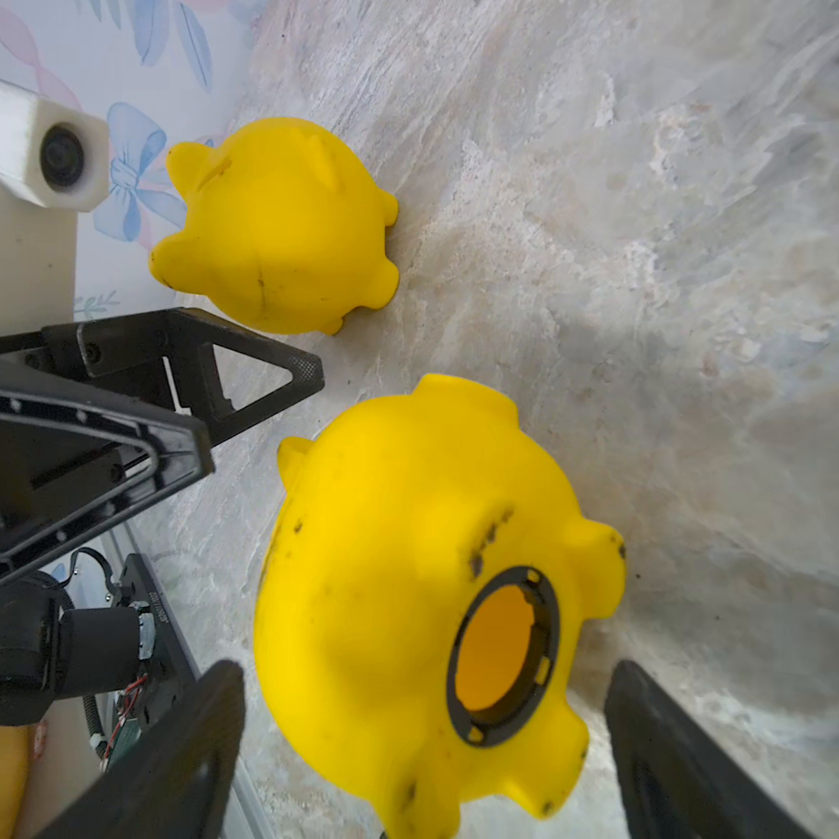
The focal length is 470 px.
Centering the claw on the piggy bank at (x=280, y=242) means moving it 77 mm to the left and 56 mm up.
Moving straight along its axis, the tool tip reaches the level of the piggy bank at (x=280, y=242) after 184 mm.
